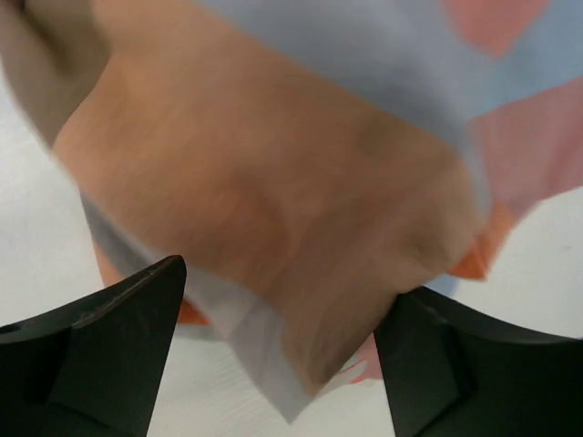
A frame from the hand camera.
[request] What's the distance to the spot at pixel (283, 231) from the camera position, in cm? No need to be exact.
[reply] roughly 18cm
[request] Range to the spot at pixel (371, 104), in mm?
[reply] roughly 185mm
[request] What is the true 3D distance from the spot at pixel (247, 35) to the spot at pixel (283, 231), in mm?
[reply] roughly 94mm
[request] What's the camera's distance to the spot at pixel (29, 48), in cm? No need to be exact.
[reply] roughly 13cm
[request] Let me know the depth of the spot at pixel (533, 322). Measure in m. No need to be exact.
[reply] roughly 0.27m
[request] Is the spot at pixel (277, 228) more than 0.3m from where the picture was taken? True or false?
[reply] false
